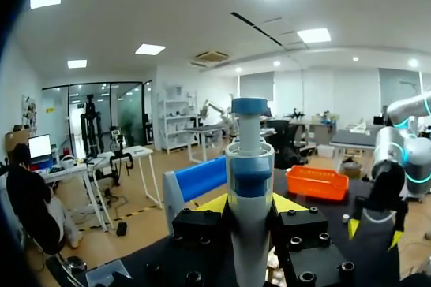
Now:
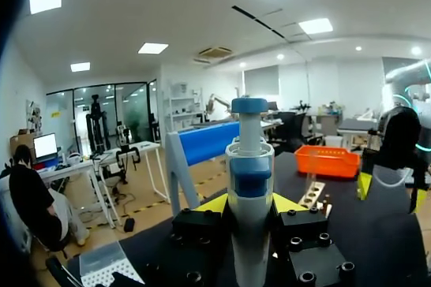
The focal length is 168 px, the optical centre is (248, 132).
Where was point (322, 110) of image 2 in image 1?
[316, 119]
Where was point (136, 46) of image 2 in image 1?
[134, 47]
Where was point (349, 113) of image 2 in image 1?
[342, 123]
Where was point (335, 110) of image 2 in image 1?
[328, 120]
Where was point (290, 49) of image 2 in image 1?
[287, 56]
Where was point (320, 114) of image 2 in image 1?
[313, 123]
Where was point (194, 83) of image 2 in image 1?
[189, 86]
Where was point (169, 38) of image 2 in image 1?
[166, 40]
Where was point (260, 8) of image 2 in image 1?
[259, 15]
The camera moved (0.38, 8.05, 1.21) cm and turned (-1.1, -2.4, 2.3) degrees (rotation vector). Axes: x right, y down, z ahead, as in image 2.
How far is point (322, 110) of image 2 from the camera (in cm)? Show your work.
Same point in image 1: (316, 119)
Lens distortion: too large to triangulate
Depth by eye ~ 404.2 cm
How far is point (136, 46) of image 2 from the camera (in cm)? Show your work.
Same point in image 1: (134, 47)
Lens distortion: too large to triangulate
Depth by eye ~ 269.4 cm
